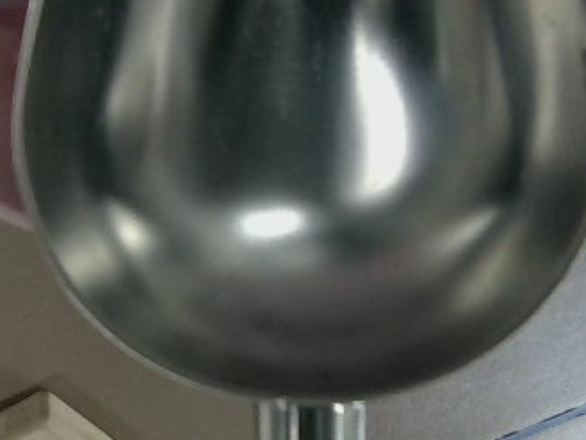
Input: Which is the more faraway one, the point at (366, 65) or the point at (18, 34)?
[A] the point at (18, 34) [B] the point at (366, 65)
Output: [A]
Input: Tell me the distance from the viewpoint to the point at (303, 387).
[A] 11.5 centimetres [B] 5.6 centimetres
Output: [A]
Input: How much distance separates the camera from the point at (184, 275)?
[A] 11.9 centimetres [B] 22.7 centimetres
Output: [A]
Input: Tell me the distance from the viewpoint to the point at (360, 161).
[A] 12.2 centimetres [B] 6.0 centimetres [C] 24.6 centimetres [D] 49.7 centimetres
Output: [A]
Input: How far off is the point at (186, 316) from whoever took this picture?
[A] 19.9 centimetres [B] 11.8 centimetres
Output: [B]
